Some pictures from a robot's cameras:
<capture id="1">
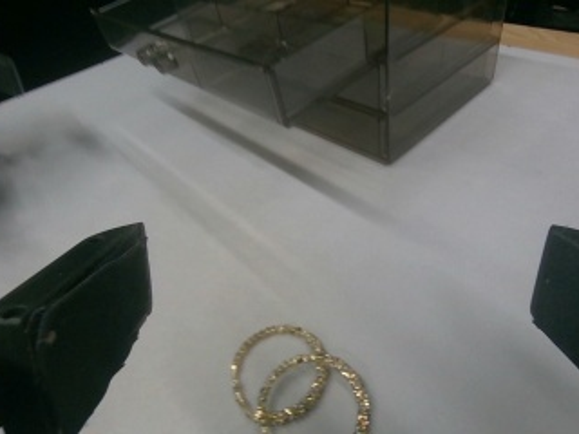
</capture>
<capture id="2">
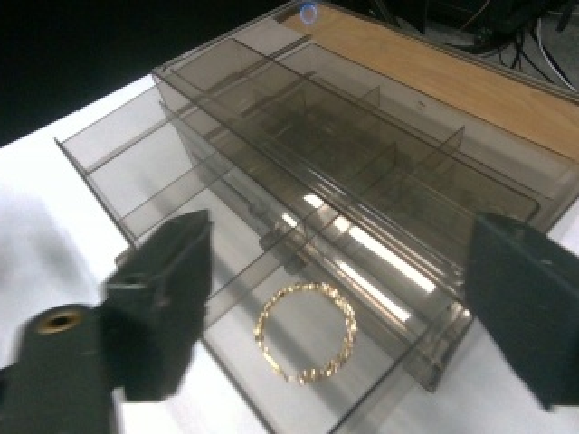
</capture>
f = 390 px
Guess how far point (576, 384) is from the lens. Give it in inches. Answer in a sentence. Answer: The camera is 2.6 inches from point (576, 384).
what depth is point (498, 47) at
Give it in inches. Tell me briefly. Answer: Close to 60.3 inches.
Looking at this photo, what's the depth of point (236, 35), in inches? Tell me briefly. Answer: Approximately 11.0 inches.
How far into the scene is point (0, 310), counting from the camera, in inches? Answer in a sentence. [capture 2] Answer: The depth is 11.2 inches.
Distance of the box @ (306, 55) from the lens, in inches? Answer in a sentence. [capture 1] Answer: Its depth is about 7.0 inches.
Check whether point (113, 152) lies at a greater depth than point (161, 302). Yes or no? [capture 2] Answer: Yes
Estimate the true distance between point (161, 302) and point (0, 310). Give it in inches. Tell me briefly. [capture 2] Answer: Best guess: 11.3 inches.
